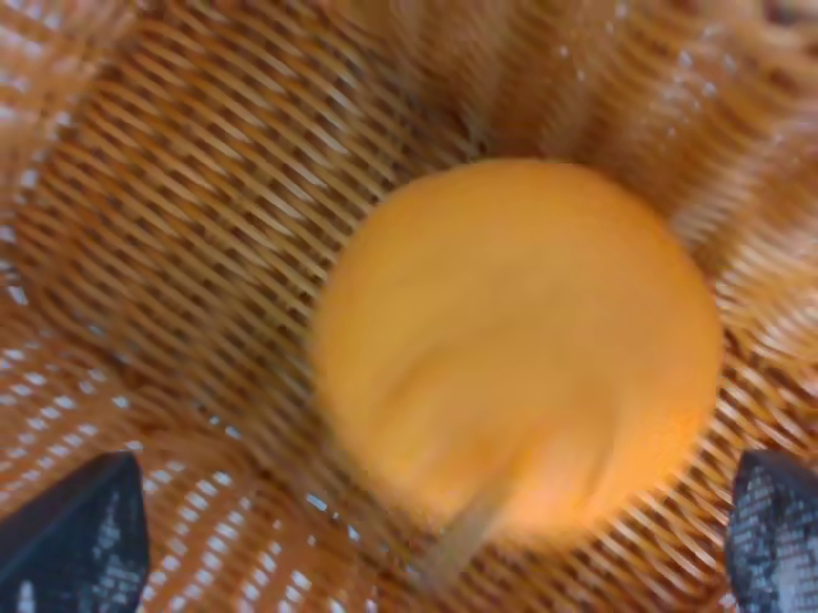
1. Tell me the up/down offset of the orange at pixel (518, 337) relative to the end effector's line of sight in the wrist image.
0.8 centimeters up
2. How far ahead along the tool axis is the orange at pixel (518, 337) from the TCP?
4.1 centimeters
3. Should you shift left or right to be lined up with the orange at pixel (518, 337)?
Right
